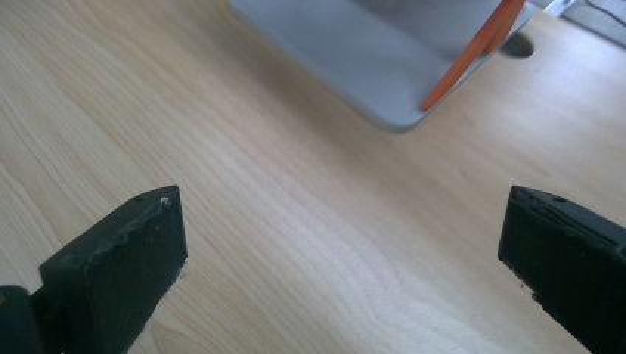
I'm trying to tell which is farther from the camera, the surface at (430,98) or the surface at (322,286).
The surface at (430,98)
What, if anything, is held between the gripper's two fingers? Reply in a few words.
Nothing
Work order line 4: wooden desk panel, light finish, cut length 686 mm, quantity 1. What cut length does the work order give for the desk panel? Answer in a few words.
686 mm
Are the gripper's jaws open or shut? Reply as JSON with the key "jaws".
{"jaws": "open"}
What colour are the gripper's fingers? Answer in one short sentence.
The gripper's fingers are black.
